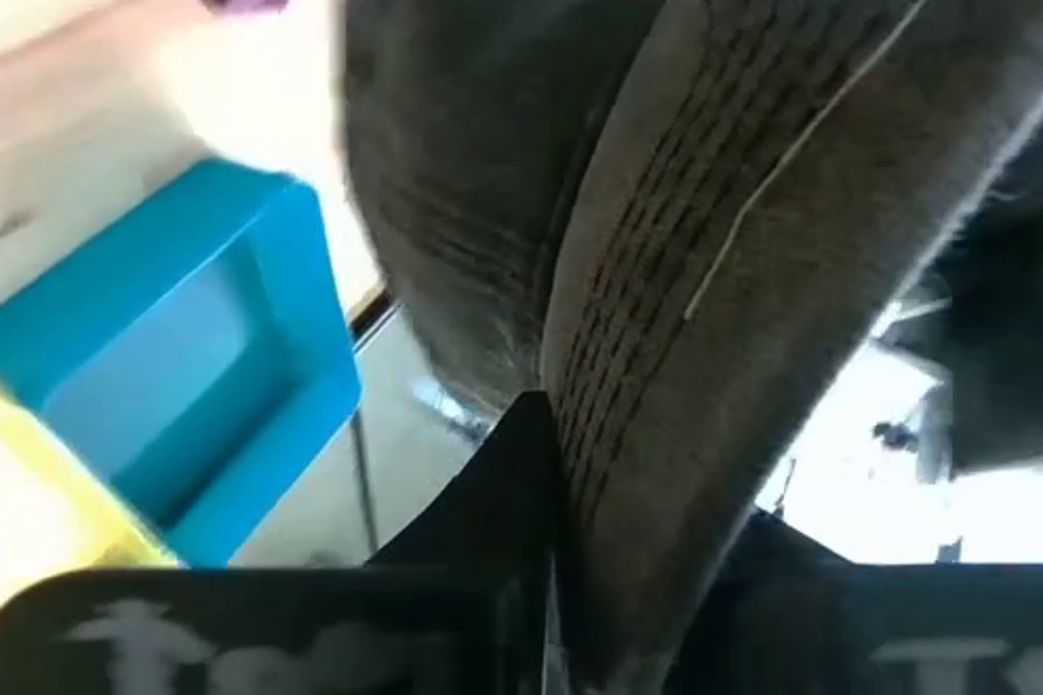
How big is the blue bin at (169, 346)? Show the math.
Physical size: about 21.1 cm
Opposite edges: (85, 460), (320, 216)
Size in the image = sqrt((320 - 85)^2 + (460 - 216)^2) = 339 px
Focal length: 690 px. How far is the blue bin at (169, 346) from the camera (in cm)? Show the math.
Distance = focal length * physical size / size in the image = 690 * 21.1 / 339 = 42.9 cm
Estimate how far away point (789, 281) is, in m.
0.06
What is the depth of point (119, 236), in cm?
35.4
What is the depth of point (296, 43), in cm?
42.8
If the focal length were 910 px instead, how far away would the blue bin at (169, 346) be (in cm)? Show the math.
Distance = focal length * physical size / size in the image = 910 * 21.1 / 339 = 56.6 cm
